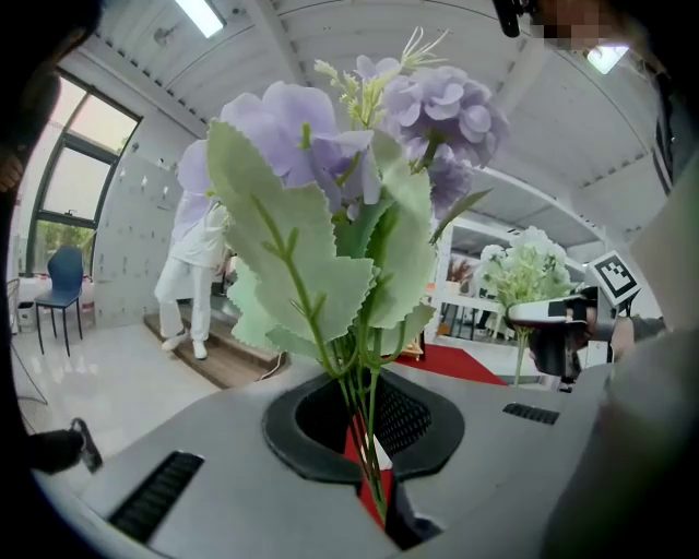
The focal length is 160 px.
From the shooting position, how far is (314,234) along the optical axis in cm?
6.5

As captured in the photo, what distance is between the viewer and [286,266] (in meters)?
0.069

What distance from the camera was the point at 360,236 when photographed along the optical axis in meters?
0.078

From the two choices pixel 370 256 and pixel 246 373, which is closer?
pixel 370 256

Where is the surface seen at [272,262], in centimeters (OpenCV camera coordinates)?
(-3.6, -0.7, 6.9)

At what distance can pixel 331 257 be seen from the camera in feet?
0.222

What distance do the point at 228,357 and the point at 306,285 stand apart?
1.735 meters

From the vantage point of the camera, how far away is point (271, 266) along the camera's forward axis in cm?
7.0

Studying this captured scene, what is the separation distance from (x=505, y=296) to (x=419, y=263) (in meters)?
0.219

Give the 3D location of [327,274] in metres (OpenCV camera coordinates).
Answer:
(-0.011, -0.002, 0.070)

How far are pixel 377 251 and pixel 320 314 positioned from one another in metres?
0.041

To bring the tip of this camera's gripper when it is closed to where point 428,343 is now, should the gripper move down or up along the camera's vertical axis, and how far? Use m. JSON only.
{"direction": "down", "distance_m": 0.286}

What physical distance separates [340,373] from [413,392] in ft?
0.131

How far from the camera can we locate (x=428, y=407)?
0.053 metres

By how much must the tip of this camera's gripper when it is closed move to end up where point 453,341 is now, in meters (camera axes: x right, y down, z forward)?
(0.807, 0.458, 1.068)

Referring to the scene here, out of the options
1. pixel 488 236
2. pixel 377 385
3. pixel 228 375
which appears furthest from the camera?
pixel 228 375

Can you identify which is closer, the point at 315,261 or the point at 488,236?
the point at 315,261

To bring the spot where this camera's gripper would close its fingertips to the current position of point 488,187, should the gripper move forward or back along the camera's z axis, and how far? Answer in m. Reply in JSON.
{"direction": "forward", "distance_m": 0.787}

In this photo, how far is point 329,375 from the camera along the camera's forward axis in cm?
8.3

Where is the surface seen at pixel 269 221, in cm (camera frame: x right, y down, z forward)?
(-3.5, -2.4, 6.2)

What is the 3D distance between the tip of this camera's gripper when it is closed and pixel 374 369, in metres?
0.024

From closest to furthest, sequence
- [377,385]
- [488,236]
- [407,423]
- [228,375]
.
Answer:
[407,423] → [377,385] → [488,236] → [228,375]

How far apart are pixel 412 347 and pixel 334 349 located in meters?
0.564

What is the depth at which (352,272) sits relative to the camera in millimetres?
69

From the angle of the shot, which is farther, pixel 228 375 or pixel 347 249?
pixel 228 375

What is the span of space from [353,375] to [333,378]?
1.3cm

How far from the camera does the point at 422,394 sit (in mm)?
63
